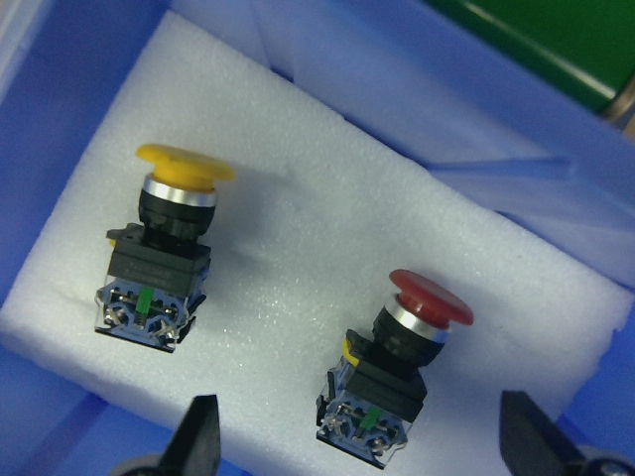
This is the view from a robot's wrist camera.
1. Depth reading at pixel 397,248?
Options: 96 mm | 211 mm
211 mm
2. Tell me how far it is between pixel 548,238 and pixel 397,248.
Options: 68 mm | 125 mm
68 mm
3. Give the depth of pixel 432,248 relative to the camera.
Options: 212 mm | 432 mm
212 mm
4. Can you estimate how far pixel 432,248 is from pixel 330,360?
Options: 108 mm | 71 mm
71 mm
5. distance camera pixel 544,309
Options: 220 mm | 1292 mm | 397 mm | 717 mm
220 mm
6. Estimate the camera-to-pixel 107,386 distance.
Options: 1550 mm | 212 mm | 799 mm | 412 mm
212 mm
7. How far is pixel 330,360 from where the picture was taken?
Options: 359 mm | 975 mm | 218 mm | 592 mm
218 mm
